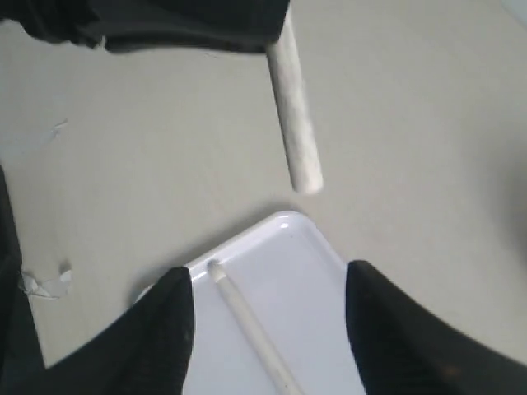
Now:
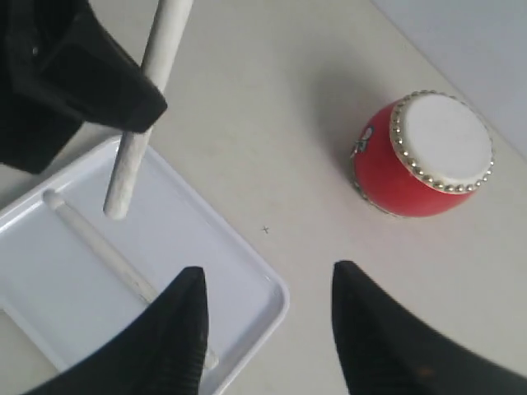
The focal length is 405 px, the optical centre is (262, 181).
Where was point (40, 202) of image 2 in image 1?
[204, 273]
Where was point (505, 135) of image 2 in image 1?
out of view
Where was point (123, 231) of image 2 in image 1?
[278, 318]
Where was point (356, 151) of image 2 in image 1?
out of view
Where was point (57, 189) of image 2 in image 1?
[221, 261]
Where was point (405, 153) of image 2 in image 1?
out of view
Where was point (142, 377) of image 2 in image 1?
on the gripper
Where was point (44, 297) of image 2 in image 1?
[193, 378]
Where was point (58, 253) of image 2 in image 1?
[213, 331]
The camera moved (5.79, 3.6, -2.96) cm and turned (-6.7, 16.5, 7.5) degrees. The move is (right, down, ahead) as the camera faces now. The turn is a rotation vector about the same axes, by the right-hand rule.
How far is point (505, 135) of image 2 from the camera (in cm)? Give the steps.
Match in image 1: out of view, so can't triangulate
Estimated depth ≈ 59.5 cm
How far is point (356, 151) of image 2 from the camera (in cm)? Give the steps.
Match in image 1: out of view, so can't triangulate
Estimated depth ≈ 46.7 cm
